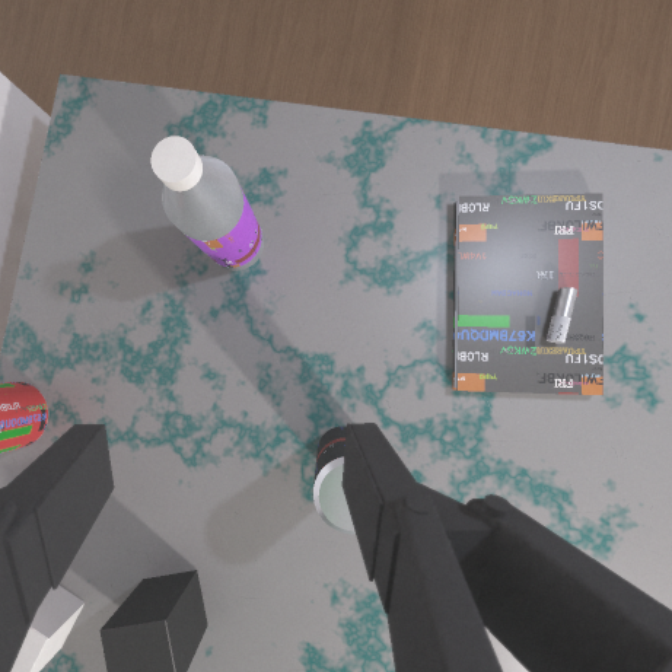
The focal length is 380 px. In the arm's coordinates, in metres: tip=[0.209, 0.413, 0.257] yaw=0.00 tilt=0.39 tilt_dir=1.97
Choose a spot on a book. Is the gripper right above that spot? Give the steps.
Book: at (522, 292)
Going straight down, the gripper lands at: (300, 387)
Offset right in the image ≈ 0.215 m
Offset up in the image ≈ 0.093 m
Image right, in the arm's axes = (cos(yaw), sin(yaw)) = (cos(0.00), sin(0.00)) = (1.000, 0.000)
Image up, in the arm's axes = (-sin(yaw), cos(yaw)) = (0.000, 1.000)
Move = offset right × image right + offset up × image up = 0.215 × (1.000, 0.000) + 0.093 × (0.000, 1.000) = (0.215, 0.093) m
New position = tip + move = (0.209, 0.413) + (0.215, 0.093) = (0.424, 0.506) m
Length of the move = √(0.215² + 0.093²) = 0.234 m
Lined up (within 0.02 m)? 0.234 ≥ 0.02, so no
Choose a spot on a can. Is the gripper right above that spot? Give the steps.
Can: at (331, 481)
Going straight down, the gripper lands at: (300, 387)
Offset right in the image ≈ 0.031 m
Offset up in the image ≈ -0.055 m
Image right, in the arm's axes = (cos(yaw), sin(yaw)) = (cos(0.00), sin(0.00)) = (1.000, 0.000)
Image up, in the arm's axes = (-sin(yaw), cos(yaw)) = (0.000, 1.000)
Move = offset right × image right + offset up × image up = 0.031 × (1.000, 0.000) + (-0.055) × (0.000, 1.000) = (0.031, -0.055) m
New position = tip + move = (0.209, 0.413) + (0.031, -0.055) = (0.240, 0.358) m
Length of the move = √(0.031² + (-0.055)²) = 0.063 m
Lined up (within 0.02 m)? 0.063 ≥ 0.02, so no
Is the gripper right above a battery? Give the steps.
Battery: at (561, 315)
Going straight down, the gripper lands at: (300, 387)
Offset right in the image ≈ 0.241 m
Offset up in the image ≈ 0.069 m
Image right, in the arm's axes = (cos(yaw), sin(yaw)) = (cos(0.00), sin(0.00)) = (1.000, 0.000)
Image up, in the arm's axes = (-sin(yaw), cos(yaw)) = (0.000, 1.000)
Move = offset right × image right + offset up × image up = 0.241 × (1.000, 0.000) + 0.069 × (0.000, 1.000) = (0.241, 0.069) m
New position = tip + move = (0.209, 0.413) + (0.241, 0.069) = (0.450, 0.482) m
Length of the move = √(0.241² + 0.069²) = 0.251 m
Lined up (within 0.02 m)? 0.251 ≥ 0.02, so no
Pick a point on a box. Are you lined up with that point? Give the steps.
Box: at (155, 634)
Going straight down, the gripper lands at: (300, 387)
Offset right in the image ≈ -0.118 m
Offset up in the image ≈ -0.206 m
Image right, in the arm's axes = (cos(yaw), sin(yaw)) = (cos(0.00), sin(0.00)) = (1.000, 0.000)
Image up, in the arm's axes = (-sin(yaw), cos(yaw)) = (0.000, 1.000)
Move = offset right × image right + offset up × image up = -0.118 × (1.000, 0.000) + (-0.206) × (0.000, 1.000) = (-0.118, -0.206) m
New position = tip + move = (0.209, 0.413) + (-0.118, -0.206) = (0.091, 0.207) m
Length of the move = √((-0.118)² + (-0.206)²) = 0.237 m
Lined up (within 0.02 m)? 0.237 ≥ 0.02, so no
